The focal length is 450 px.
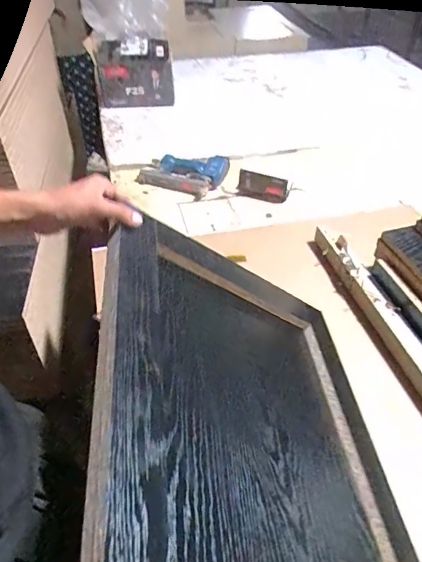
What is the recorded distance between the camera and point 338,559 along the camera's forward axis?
18.09 inches

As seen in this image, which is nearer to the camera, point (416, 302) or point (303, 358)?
point (303, 358)

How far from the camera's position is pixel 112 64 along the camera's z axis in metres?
1.52

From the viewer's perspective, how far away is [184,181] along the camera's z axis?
1203mm

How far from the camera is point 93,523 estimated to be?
313mm

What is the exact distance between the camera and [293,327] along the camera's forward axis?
709 millimetres

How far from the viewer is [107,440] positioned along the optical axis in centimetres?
35.6

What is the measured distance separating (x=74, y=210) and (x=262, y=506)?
38.4 centimetres

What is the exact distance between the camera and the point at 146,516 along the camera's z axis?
1.076ft

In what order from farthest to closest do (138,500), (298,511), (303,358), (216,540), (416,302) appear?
(416,302), (303,358), (298,511), (216,540), (138,500)

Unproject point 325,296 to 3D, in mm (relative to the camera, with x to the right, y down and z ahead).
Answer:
(232, 32, 911)

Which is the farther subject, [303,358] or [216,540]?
[303,358]

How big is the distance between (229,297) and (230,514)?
1.061 ft

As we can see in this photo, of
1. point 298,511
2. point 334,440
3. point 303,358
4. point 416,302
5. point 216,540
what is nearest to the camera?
point 216,540

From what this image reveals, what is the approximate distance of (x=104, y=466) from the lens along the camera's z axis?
1.116 ft

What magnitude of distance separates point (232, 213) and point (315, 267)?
0.30 metres

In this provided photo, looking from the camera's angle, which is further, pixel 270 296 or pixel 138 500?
pixel 270 296

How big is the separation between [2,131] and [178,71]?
161.8 centimetres

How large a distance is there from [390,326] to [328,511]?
409 millimetres

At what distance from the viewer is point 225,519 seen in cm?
39.1

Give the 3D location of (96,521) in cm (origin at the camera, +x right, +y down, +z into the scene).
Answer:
(-8.0, 16.8, 31.3)

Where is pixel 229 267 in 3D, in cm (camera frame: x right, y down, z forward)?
(2.8, -2.1, 67.8)
